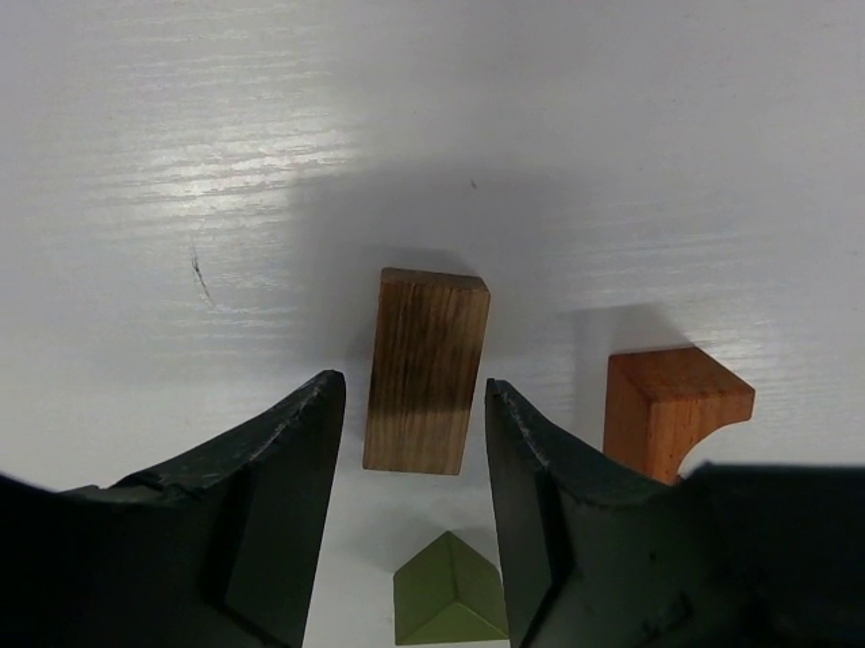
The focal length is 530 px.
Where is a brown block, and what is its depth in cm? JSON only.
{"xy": [430, 330], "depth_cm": 14.2}
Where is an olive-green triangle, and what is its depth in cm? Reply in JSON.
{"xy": [454, 624], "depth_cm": 16.5}
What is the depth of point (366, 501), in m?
0.182
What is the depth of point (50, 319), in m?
0.152
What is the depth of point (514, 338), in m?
0.164
